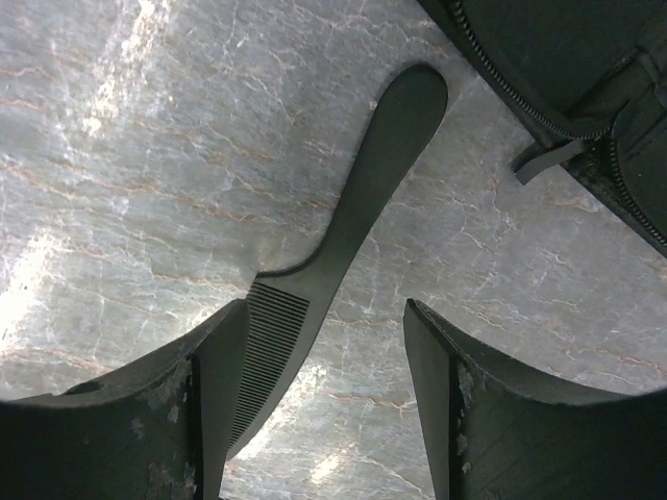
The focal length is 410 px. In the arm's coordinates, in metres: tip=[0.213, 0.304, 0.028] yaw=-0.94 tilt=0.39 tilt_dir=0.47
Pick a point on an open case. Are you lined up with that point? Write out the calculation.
Open case: at (583, 94)
Spot straight below the gripper: (323, 283)
Offset right in the picture ≈ 0.080 m
Offset up in the picture ≈ 0.072 m
Picture right, in the arm's axes = (cos(yaw), sin(yaw)) = (cos(-0.94), sin(-0.94)) = (0.590, -0.808)
Picture up, in the arm's axes = (-sin(yaw), cos(yaw)) = (0.808, 0.590)
Move = offset right · picture right + offset up · picture up = 0.080 · (0.590, -0.808) + 0.072 · (0.808, 0.590) = (0.105, -0.022) m
Target = tip + move = (0.213, 0.304) + (0.105, -0.022) = (0.318, 0.282) m
Distance to move = √(0.105² + (-0.022)²) = 0.107 m
Lined up (within 0.02 m)? 0.107 ≥ 0.02, so no
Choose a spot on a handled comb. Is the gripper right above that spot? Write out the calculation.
Handled comb: at (344, 240)
Spot straight below the gripper: (323, 283)
Offset right in the picture ≈ 0.009 m
Offset up in the picture ≈ 0.019 m
Picture right, in the arm's axes = (cos(yaw), sin(yaw)) = (cos(-0.94), sin(-0.94)) = (0.590, -0.808)
Picture up, in the arm's axes = (-sin(yaw), cos(yaw)) = (0.808, 0.590)
Move = offset right · picture right + offset up · picture up = 0.009 · (0.590, -0.808) + 0.019 · (0.808, 0.590) = (0.021, 0.004) m
Target = tip + move = (0.213, 0.304) + (0.021, 0.004) = (0.234, 0.308) m
Distance to move = √(0.021² + 0.004²) = 0.021 m
Lined up (within 0.02 m)? 0.021 ≥ 0.02, so no
